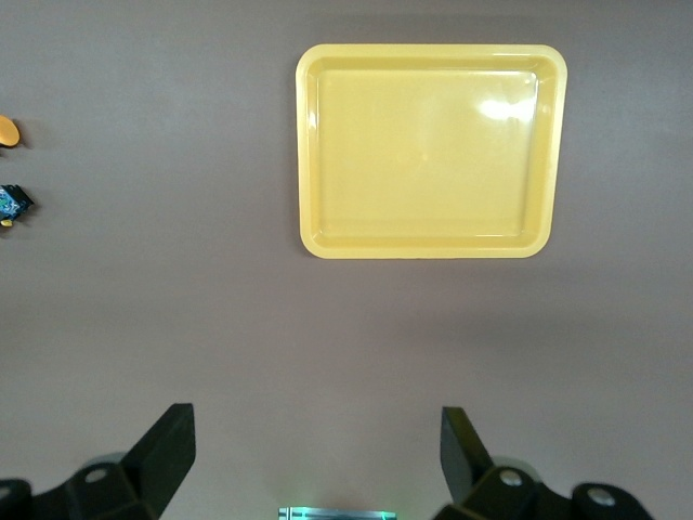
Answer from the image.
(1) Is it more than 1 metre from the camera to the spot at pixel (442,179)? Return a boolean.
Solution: false
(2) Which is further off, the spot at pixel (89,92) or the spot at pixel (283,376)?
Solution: the spot at pixel (283,376)
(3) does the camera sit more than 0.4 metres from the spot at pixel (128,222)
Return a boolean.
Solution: true
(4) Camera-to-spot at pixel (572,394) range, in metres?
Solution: 0.649 metres
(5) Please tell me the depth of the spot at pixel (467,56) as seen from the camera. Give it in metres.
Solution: 0.516 metres
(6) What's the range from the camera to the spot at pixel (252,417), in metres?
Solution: 0.654 metres
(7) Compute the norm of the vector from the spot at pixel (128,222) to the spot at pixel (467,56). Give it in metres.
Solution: 0.498 metres
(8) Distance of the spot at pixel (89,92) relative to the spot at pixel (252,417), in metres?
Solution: 0.511 metres
